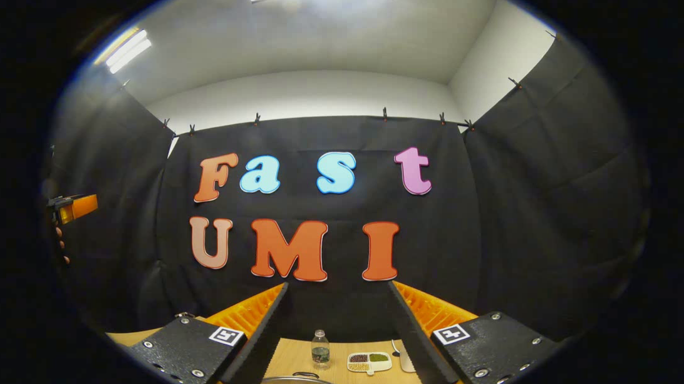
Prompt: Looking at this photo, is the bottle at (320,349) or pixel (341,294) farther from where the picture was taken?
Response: pixel (341,294)

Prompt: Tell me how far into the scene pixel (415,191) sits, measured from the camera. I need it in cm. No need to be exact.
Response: 86 cm

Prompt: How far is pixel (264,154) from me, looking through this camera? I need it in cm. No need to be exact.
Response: 93 cm

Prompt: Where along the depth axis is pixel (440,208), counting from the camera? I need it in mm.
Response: 847 mm

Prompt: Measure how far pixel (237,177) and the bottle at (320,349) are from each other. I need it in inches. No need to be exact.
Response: 35 in

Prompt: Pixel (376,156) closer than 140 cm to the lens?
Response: yes

